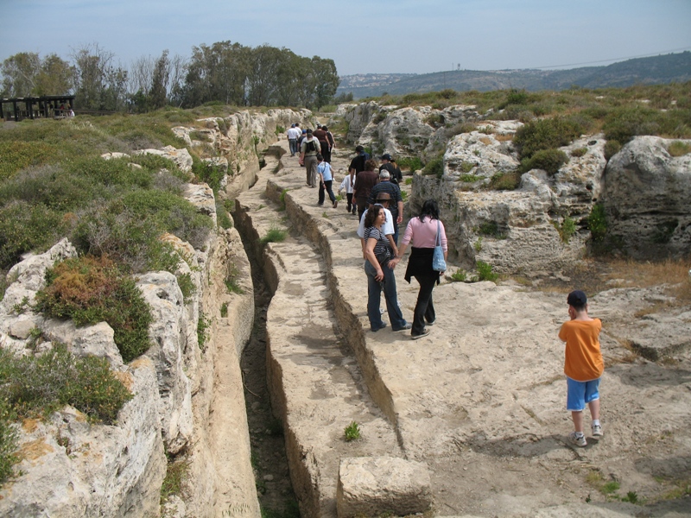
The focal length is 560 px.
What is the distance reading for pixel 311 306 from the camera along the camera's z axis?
10.6 m

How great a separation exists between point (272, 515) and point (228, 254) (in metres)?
6.85

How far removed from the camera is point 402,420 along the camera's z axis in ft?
20.2

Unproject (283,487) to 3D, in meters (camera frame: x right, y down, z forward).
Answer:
(-0.78, 2.88, 7.02)

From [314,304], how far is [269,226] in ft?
22.7

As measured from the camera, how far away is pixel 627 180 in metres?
11.0

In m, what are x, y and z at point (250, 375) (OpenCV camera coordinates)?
(-1.72, 2.09, 10.02)

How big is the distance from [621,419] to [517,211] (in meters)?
5.71

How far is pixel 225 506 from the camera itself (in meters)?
5.53

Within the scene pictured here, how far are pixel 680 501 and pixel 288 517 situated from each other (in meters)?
3.98

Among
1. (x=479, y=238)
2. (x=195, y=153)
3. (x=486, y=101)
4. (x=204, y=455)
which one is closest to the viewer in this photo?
(x=204, y=455)

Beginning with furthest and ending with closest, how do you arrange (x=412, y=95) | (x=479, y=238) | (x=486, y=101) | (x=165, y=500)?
(x=412, y=95) > (x=486, y=101) > (x=479, y=238) > (x=165, y=500)

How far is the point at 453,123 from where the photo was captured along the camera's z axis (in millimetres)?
21391

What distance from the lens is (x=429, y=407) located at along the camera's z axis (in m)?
6.36

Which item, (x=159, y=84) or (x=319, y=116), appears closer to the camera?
(x=159, y=84)

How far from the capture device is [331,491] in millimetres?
5539

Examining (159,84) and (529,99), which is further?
(159,84)

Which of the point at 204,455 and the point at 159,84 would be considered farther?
the point at 159,84

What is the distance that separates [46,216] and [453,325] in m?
5.51

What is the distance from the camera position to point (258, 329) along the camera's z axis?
468 inches

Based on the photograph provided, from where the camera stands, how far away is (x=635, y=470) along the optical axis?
494cm

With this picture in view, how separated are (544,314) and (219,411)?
479 centimetres

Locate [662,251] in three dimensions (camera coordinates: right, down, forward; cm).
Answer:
(606, -14, 1066)
